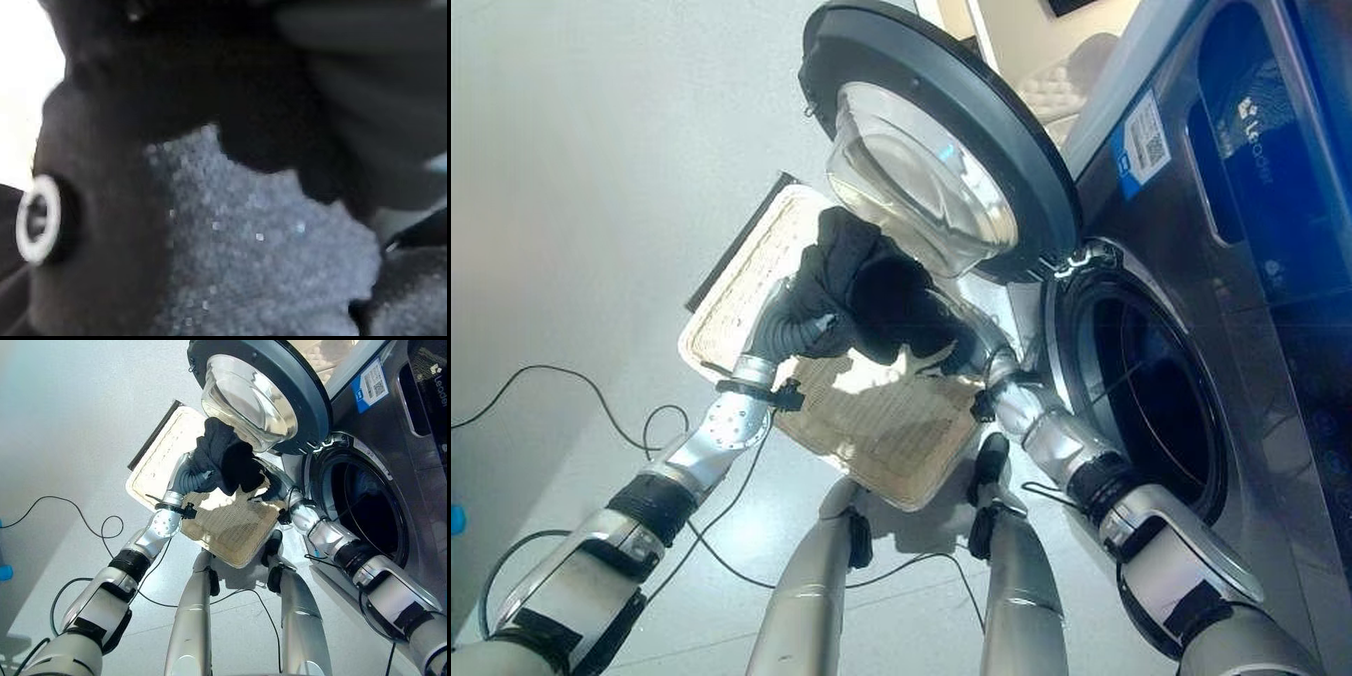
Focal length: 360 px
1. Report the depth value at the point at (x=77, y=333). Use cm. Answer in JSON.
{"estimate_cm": 5.9}
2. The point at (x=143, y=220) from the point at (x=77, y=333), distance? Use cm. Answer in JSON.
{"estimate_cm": 2.5}
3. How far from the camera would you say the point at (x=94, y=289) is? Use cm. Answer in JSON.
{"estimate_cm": 6.0}
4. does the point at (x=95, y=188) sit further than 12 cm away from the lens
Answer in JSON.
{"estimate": false}
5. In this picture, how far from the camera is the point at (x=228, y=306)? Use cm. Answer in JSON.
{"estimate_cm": 6.0}
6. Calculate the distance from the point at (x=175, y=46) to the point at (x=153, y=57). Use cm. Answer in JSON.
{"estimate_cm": 0.4}
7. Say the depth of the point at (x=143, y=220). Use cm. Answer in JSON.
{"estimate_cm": 5.9}
